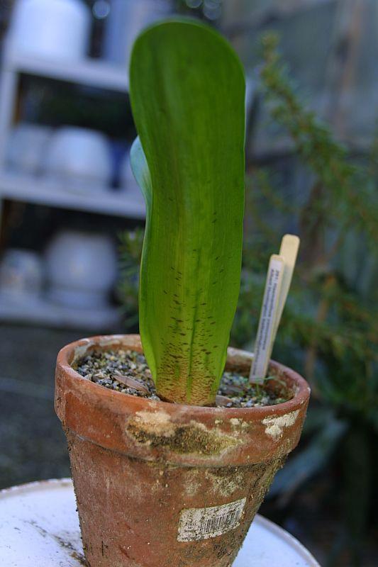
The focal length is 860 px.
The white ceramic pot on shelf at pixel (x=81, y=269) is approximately 154 millimetres in width.
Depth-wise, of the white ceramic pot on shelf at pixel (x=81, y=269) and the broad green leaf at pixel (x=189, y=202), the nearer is the broad green leaf.
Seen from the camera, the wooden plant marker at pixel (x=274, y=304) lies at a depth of 459 millimetres.
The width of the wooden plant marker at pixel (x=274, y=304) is 11 millimetres.
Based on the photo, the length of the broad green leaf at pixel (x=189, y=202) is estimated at 165 millimetres.
